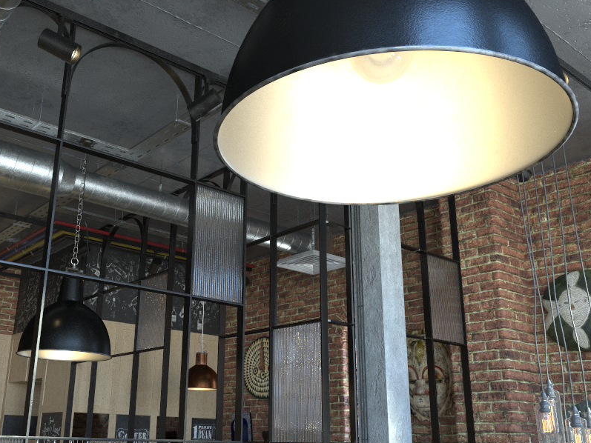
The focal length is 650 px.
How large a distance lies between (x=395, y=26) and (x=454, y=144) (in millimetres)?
479

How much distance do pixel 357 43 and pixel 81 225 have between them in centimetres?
560

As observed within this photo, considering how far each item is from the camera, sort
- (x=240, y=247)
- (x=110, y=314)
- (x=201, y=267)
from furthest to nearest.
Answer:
(x=110, y=314) → (x=240, y=247) → (x=201, y=267)

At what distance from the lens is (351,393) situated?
375 centimetres

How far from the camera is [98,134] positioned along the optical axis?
420cm

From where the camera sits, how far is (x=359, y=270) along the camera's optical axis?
391 cm

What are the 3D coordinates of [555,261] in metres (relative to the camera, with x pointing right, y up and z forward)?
(1.78, -0.27, 4.67)

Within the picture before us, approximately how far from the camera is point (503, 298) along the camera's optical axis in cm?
452

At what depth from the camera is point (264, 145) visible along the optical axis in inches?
46.8

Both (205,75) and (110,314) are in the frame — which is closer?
(205,75)

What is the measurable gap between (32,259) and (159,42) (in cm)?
469

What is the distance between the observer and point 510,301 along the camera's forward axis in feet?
15.0

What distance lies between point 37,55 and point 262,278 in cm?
405

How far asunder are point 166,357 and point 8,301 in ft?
11.2

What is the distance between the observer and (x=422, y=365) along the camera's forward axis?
16.9ft

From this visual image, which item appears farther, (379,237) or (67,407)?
(67,407)

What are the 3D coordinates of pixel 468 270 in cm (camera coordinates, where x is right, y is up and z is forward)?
(121, -35, 473)

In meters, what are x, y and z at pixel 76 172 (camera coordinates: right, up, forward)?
(-1.42, 0.32, 4.14)

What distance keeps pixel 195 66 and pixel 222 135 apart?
2.27 metres

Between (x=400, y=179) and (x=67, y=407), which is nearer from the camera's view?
(x=400, y=179)

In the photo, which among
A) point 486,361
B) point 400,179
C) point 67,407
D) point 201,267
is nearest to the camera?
point 400,179

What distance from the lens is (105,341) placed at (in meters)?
3.55

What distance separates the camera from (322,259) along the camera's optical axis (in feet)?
12.5
